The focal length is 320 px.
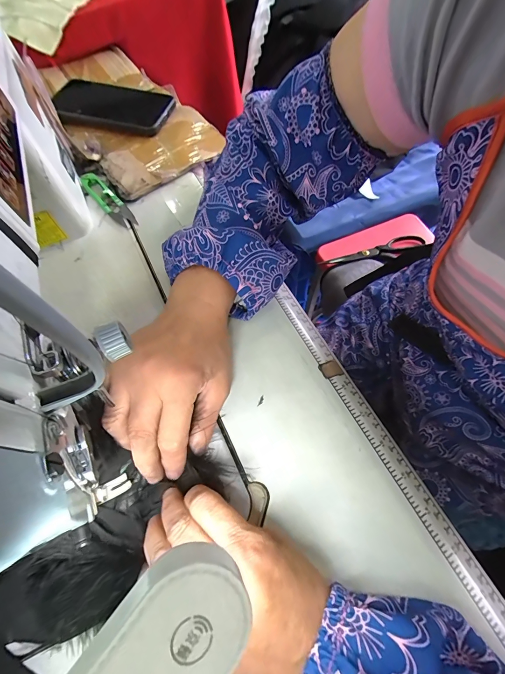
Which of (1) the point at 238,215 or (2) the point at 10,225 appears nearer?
(2) the point at 10,225

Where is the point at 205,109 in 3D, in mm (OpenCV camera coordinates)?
(-104, -498, 689)

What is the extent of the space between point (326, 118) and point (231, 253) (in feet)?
0.432

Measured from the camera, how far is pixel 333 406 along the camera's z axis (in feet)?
0.820

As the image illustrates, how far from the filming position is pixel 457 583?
0.194 m

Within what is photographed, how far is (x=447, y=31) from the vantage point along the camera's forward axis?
0.172 metres

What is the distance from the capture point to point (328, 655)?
0.485 feet

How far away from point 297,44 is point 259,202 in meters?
0.762

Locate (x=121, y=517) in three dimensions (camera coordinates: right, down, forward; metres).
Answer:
(-0.088, 0.122, 0.212)

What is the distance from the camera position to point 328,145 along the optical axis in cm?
25.5

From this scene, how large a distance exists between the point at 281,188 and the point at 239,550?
0.291 meters

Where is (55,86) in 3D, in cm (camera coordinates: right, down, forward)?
(-32.7, -41.6, 52.1)

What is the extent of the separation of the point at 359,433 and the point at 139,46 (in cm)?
69.4

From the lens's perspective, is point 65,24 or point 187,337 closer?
point 187,337

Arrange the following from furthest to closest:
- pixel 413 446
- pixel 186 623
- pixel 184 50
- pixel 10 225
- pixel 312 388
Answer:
pixel 184 50 → pixel 413 446 → pixel 312 388 → pixel 10 225 → pixel 186 623

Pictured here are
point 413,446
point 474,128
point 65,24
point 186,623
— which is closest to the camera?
point 186,623

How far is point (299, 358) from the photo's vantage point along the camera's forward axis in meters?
0.270

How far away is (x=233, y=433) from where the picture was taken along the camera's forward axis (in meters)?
0.244

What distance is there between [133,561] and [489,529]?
0.404m

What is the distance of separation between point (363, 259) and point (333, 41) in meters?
0.464

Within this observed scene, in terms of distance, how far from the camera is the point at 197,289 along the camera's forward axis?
0.820 ft

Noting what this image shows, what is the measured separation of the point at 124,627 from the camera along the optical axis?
0.240 feet
